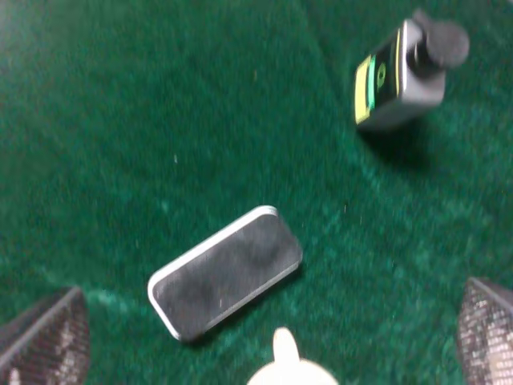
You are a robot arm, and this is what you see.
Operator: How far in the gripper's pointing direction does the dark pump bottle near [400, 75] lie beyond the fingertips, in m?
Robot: 0.280 m
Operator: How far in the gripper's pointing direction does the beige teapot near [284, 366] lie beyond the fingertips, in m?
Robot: 0.199 m
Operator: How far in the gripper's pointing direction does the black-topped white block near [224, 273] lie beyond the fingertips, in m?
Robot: 0.243 m
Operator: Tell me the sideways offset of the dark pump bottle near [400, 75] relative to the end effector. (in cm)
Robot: 10.8 cm right
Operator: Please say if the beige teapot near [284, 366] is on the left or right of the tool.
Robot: Right
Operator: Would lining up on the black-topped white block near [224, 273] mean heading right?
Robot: No
